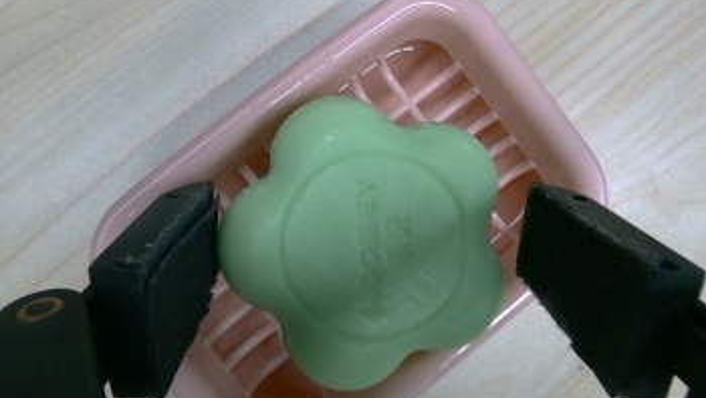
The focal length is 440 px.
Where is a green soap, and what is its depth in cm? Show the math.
Position in the image: (356, 253)
Edges: (276, 315), (479, 145)
Size in the image = √((479 - 276)² + (315 - 145)²) = 265 px
Real size ≈ 5.4 cm
Depth = focal length × real size / size in the image = 440 × 5.4 / 265 = 9.0 cm
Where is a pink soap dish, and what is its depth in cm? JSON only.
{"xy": [424, 57], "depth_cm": 12.5}
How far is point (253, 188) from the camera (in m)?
0.08
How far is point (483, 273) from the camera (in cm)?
9.4
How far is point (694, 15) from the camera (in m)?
0.15
